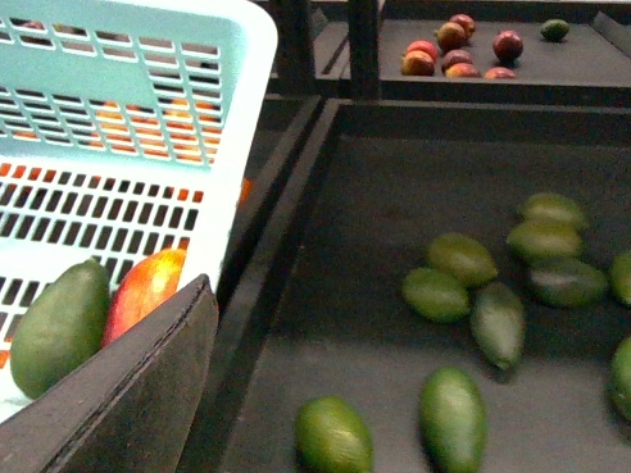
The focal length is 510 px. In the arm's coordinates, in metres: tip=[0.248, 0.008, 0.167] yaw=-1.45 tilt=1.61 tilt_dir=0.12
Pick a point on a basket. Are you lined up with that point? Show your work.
Basket: pixel (103, 87)
Going straight down, the gripper lands: below the picture
Gap right in the picture: about -0.211 m
Gap up in the picture: about 0.294 m
Picture right, in the arm's axes = (cos(yaw), sin(yaw)) = (cos(-1.45), sin(-1.45)) = (0.121, -0.993)
Picture up, in the arm's axes = (-sin(yaw), cos(yaw)) = (0.993, 0.121)
Move = gap right * picture right + gap up * picture up = -0.211 * (0.121, -0.993) + 0.294 * (0.993, 0.121) = (0.266, 0.245) m
Goal = tip + move = (0.248, 0.008) + (0.266, 0.245) = (0.514, 0.253) m
Length of the move = sqrt(0.266^2 + 0.245^2) = 0.362 m
Lined up (within 0.02 m)? 0.362 >= 0.02, so no
